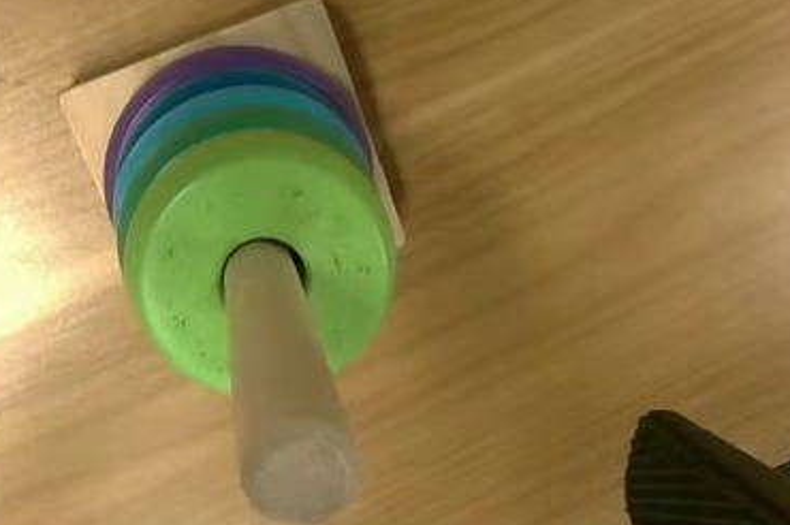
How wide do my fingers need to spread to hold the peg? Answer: 1.5 cm
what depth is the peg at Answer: 11.7 cm
